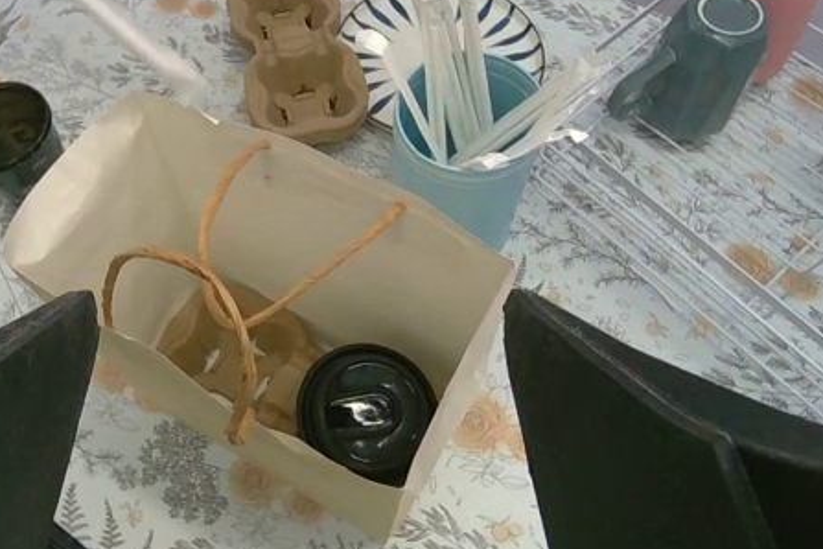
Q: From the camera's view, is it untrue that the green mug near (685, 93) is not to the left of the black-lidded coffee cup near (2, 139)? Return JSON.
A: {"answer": "no"}
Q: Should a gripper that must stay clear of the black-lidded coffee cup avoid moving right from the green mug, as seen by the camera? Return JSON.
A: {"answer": "no"}
